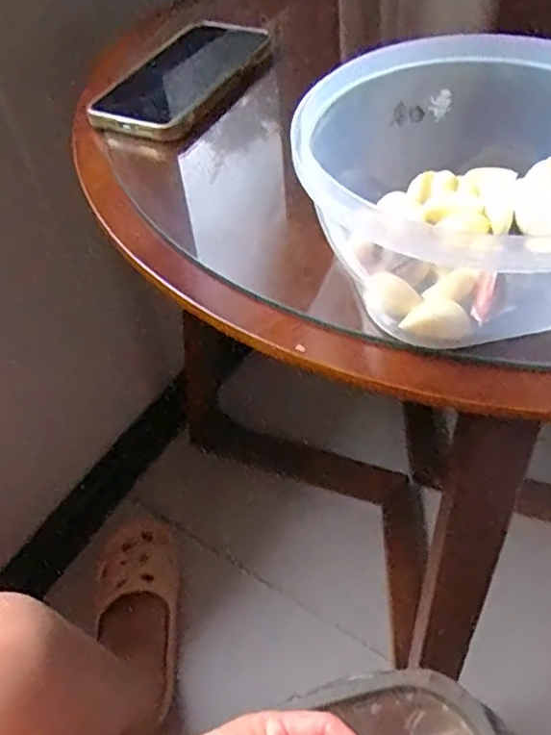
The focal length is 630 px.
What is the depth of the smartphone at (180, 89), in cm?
43.7
